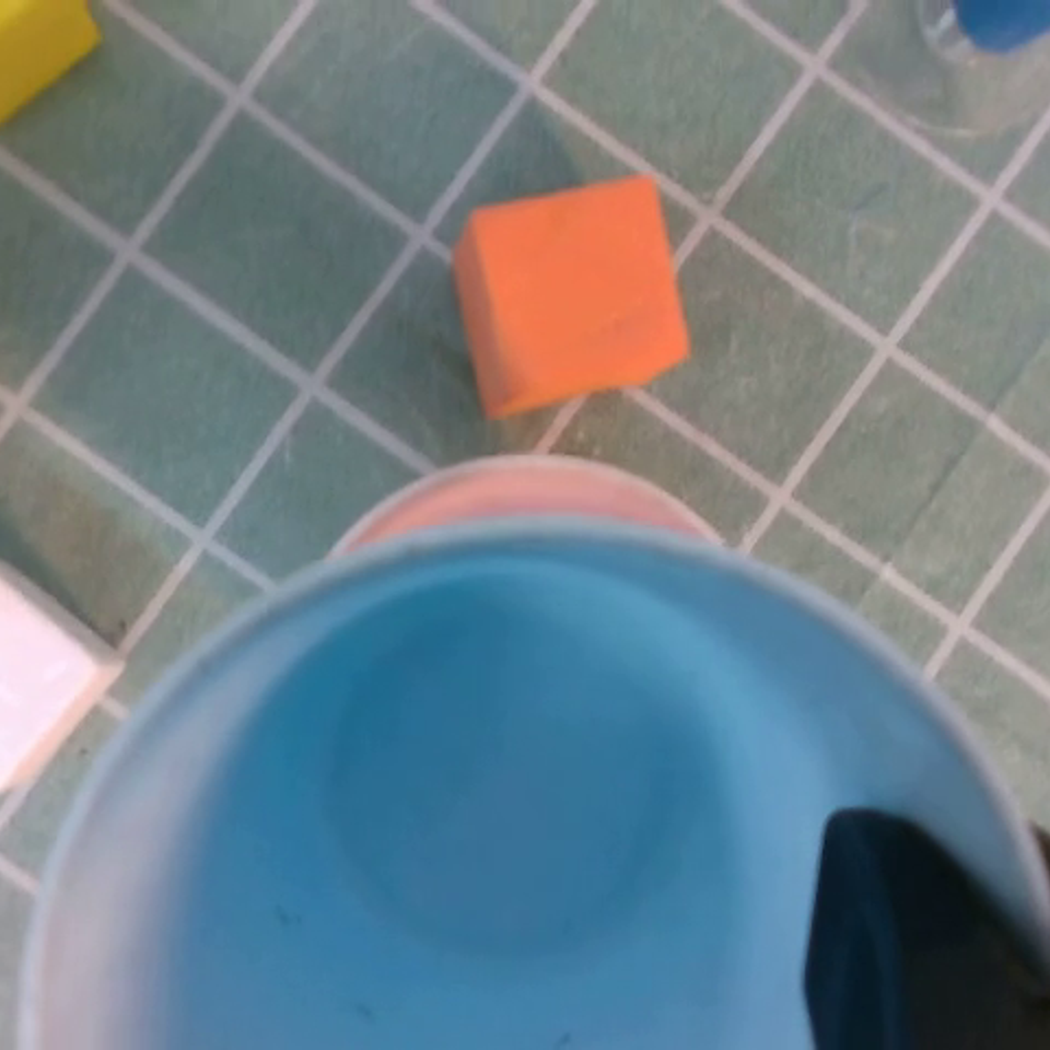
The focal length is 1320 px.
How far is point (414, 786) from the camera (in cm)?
17.1
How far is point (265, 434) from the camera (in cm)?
27.6
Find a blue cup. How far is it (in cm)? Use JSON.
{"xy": [497, 788], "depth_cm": 17.1}
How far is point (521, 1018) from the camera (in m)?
0.156
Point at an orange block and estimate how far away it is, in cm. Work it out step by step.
Position in the image: (565, 274)
Opposite edges: (548, 196), (589, 391)
Size in pixels = √((589 - 548)² + (391 - 196)²) = 199 px
Actual size ≈ 3.7 cm
Distance from the camera = focal length · actual size / size in pixels = 1320 · 3.7 / 199 = 24.5 cm
